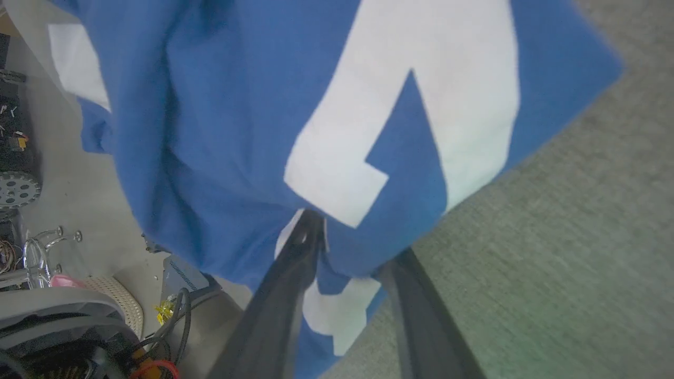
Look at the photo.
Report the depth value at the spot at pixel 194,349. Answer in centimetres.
28.4 centimetres
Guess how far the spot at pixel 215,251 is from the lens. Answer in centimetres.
10.8 centimetres
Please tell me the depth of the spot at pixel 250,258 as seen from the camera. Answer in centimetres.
10.8 centimetres
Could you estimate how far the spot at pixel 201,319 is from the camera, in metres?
0.307 metres
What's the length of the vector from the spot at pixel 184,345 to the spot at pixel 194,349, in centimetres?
1.4 centimetres
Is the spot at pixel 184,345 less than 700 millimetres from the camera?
yes
